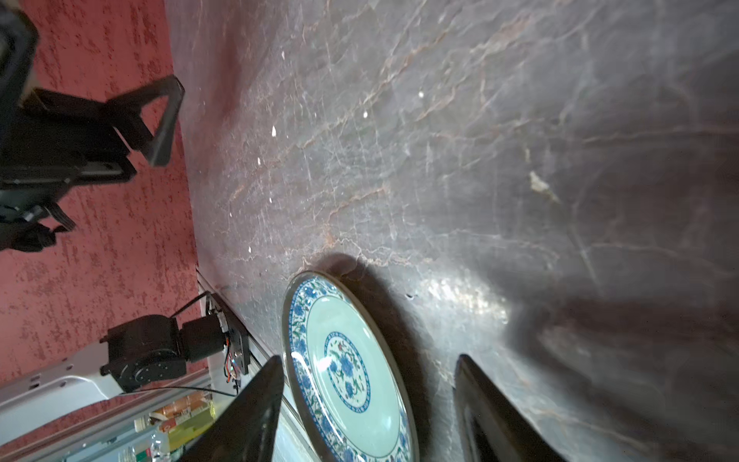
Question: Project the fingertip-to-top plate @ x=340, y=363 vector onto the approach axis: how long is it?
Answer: ~69 mm

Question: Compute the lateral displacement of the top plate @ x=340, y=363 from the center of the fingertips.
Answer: left 20 mm

